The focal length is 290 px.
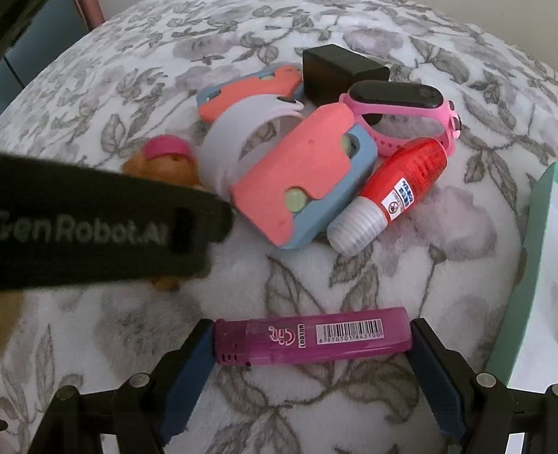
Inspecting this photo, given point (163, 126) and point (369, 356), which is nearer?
point (369, 356)

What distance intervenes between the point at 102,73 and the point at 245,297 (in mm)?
354

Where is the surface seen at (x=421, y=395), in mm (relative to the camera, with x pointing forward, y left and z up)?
(92, -57, -69)

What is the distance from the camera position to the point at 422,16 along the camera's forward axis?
252 millimetres

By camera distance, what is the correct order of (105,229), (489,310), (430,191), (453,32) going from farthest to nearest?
(453,32)
(430,191)
(489,310)
(105,229)

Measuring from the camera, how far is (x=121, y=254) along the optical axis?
0.147 feet

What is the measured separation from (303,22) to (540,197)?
0.278 metres

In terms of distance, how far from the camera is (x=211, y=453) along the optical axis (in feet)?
0.304

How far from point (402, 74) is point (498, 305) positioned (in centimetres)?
17.8

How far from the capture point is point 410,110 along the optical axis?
0.109 m

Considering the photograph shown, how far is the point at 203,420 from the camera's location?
100 millimetres

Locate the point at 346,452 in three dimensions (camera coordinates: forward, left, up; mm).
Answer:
(86, -25, -91)

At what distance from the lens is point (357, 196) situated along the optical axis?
0.124 metres

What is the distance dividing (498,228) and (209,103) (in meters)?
0.183

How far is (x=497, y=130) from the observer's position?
5.93 inches

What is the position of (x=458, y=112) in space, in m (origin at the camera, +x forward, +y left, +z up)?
(0.162, -0.124, 0.084)

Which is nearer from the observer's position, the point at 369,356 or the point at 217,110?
the point at 369,356

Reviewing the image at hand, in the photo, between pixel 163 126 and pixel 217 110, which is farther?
pixel 163 126

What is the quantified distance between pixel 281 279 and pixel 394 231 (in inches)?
2.29

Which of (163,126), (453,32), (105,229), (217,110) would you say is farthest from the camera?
(453,32)

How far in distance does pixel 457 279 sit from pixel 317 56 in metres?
0.143

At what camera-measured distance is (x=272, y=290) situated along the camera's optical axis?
125mm

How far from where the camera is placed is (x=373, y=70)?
0.131 meters
